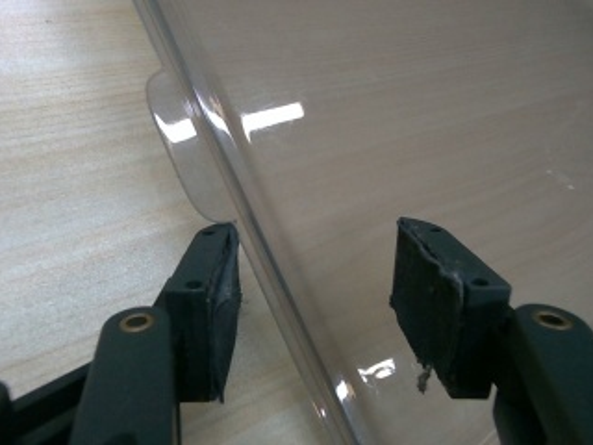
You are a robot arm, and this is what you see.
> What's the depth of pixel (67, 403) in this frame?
60 mm.
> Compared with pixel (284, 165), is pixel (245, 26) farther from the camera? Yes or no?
Yes.
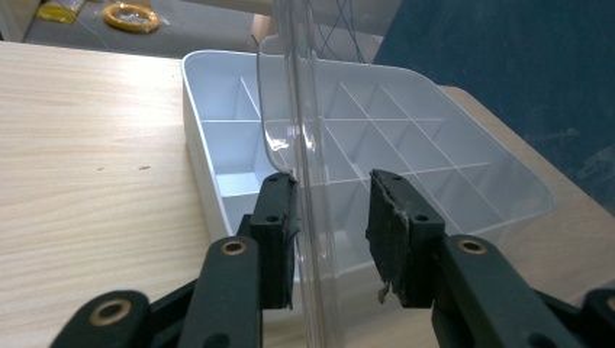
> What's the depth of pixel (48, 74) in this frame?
323 mm.
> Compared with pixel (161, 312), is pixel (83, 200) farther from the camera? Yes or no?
Yes.
